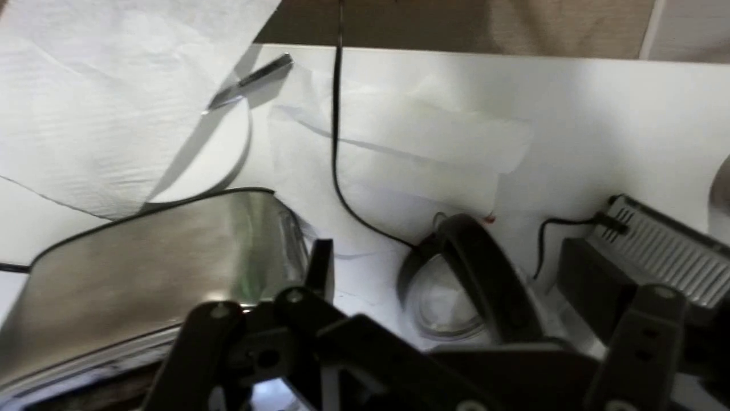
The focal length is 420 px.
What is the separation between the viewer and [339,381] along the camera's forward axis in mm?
97

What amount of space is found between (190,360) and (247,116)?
35.5 cm

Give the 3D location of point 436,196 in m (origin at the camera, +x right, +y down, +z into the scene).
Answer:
(0.084, -0.013, 0.507)

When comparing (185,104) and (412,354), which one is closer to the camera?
(412,354)

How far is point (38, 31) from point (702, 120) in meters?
0.762

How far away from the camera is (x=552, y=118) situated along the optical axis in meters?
0.509

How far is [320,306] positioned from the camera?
0.112 meters

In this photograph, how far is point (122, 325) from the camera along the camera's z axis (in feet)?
1.016

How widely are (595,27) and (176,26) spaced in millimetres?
1391

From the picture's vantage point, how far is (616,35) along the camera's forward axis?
4.497 feet

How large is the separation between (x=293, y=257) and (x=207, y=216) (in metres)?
0.095

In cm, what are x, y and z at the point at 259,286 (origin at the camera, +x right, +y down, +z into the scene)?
(-8.6, 6.3, 33.3)

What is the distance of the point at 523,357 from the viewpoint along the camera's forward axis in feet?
0.311

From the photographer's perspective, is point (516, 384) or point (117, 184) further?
point (117, 184)

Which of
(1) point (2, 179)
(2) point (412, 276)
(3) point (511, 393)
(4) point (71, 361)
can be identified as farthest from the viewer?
(2) point (412, 276)

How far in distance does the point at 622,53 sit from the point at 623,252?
1.155m

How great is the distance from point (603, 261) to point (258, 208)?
33.9 centimetres

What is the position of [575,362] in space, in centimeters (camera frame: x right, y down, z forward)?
(4.7, 3.5, 9.4)

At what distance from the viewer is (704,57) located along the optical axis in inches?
48.71

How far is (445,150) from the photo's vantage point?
18.92 inches

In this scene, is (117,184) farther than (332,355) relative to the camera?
Yes

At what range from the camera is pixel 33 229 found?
16.22 inches

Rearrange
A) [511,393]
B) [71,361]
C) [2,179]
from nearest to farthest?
[511,393], [71,361], [2,179]
